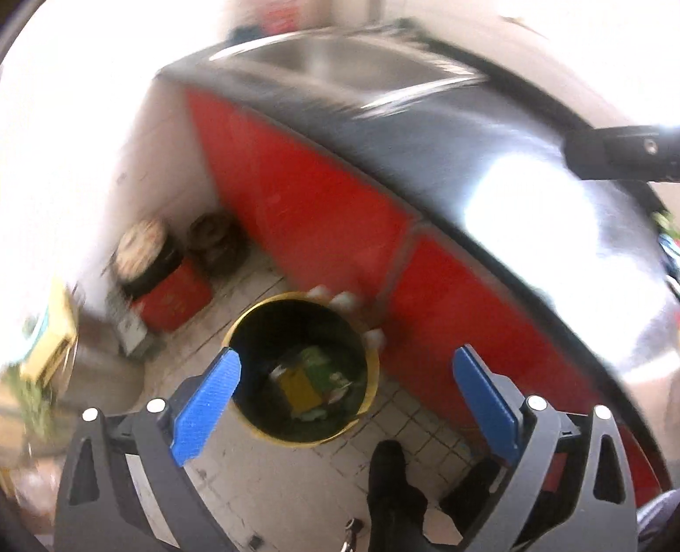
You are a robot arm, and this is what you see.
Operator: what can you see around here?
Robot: there's a metal sink set in a dark counter, red cabinets, a round bin with rubbish in it, some containers by the wall and someone's dark shoes.
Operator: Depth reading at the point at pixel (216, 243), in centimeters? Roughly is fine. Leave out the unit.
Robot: 85
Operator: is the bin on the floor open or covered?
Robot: open, no lid on
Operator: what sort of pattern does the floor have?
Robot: it has a grid of pale tiles with darker lines between them.
